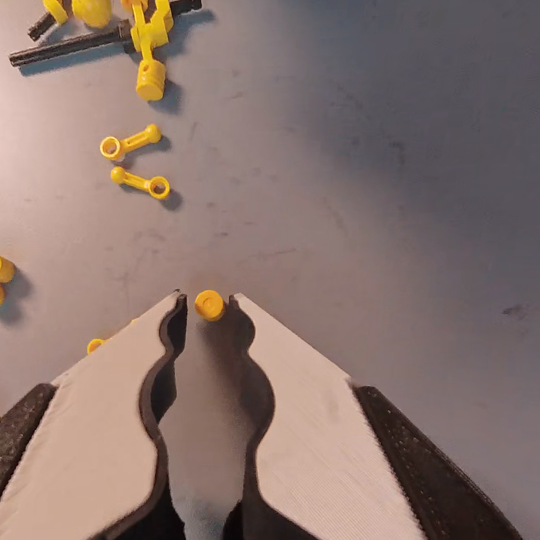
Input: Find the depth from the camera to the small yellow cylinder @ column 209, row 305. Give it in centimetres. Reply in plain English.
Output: Looking through the camera, the small yellow cylinder @ column 209, row 305 is about 15.1 cm away.
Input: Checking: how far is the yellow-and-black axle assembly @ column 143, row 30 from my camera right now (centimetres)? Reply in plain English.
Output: The distance from the camera to the yellow-and-black axle assembly @ column 143, row 30 is 17.6 cm.
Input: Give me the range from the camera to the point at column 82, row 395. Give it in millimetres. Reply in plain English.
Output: Measured from the camera, the point at column 82, row 395 is 86 mm away.
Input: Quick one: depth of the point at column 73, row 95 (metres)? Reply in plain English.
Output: The range from the camera to the point at column 73, row 95 is 0.177 m.
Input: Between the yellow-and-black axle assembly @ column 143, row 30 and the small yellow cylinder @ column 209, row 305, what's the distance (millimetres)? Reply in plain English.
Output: As the crow flies, the yellow-and-black axle assembly @ column 143, row 30 to the small yellow cylinder @ column 209, row 305 is 104 mm.
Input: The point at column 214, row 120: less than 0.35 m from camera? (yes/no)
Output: Yes.
